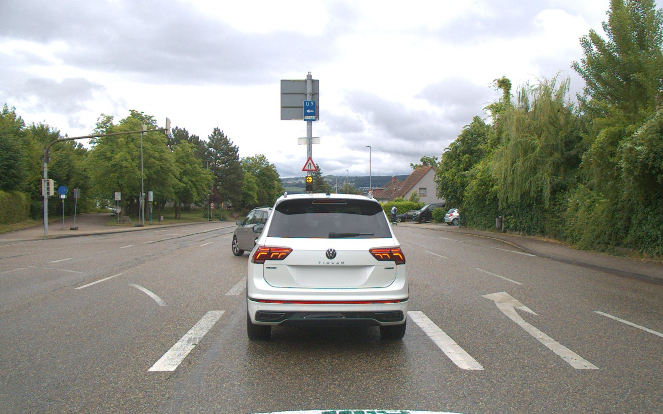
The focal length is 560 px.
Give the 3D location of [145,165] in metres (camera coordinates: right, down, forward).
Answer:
(-18.85, -3.61, 54.84)

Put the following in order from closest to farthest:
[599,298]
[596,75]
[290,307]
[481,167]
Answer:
[290,307], [599,298], [596,75], [481,167]

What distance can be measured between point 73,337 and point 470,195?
31.3 meters

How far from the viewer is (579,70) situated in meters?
18.2

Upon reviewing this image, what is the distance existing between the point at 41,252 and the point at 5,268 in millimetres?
6602

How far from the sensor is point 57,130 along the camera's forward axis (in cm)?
6068

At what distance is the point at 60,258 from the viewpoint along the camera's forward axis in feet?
59.3

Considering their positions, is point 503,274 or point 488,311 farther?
point 503,274

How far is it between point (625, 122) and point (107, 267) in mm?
15402

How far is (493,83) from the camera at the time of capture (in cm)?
3407

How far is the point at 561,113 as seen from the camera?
85.0ft

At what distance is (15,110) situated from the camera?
4751 centimetres

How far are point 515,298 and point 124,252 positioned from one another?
15051mm

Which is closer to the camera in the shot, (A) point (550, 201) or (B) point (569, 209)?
(B) point (569, 209)

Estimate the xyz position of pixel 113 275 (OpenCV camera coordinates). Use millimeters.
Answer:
(-5290, 1612, 13180)

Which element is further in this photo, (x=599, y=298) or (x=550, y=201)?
(x=550, y=201)

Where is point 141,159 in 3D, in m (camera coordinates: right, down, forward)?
(-20.26, -4.36, 57.78)

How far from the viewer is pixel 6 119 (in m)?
47.4

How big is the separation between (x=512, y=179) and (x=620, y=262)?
480 inches

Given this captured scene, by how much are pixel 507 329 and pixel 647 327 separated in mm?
1897

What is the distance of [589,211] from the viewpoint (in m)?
19.9

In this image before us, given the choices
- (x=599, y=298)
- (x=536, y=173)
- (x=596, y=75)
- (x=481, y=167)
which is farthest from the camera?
(x=481, y=167)

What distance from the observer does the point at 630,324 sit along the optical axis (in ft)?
24.8
